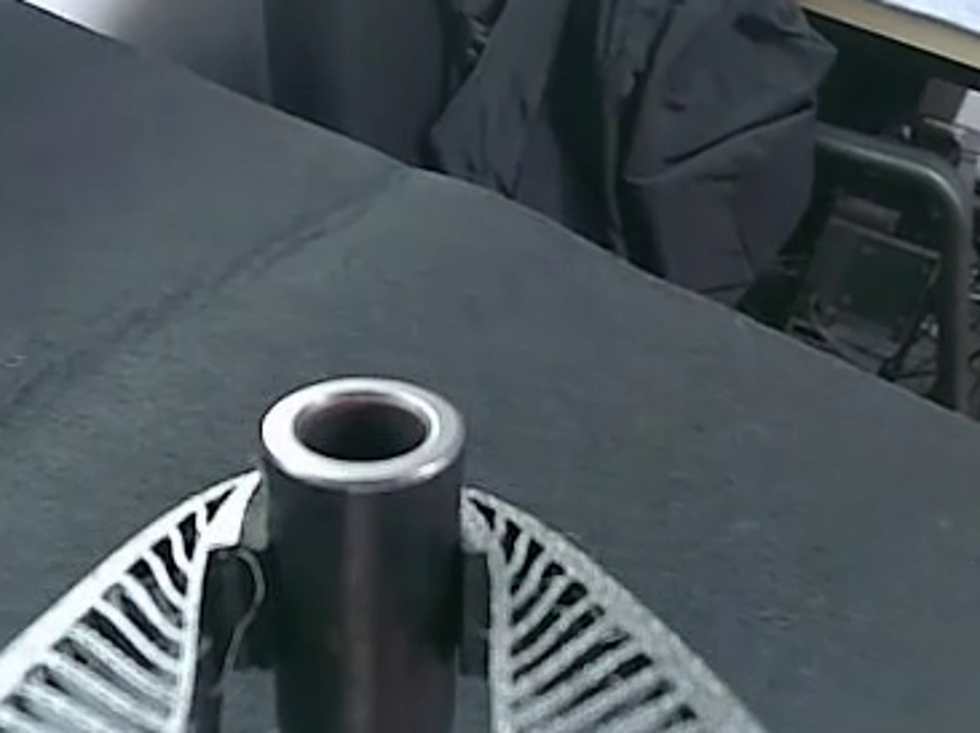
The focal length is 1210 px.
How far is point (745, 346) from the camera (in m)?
0.45
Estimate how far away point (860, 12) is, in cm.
94.8
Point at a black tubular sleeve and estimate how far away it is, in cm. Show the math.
Location: (360, 611)
Edge pixels: (266, 576), (461, 576)
Size in the image = 461 - 266 = 195 px
Physical size: about 2.0 cm
Depth = focal length * physical size / size in the image = 1210 * 2.0 / 195 = 12.4 cm
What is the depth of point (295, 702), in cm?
12.7
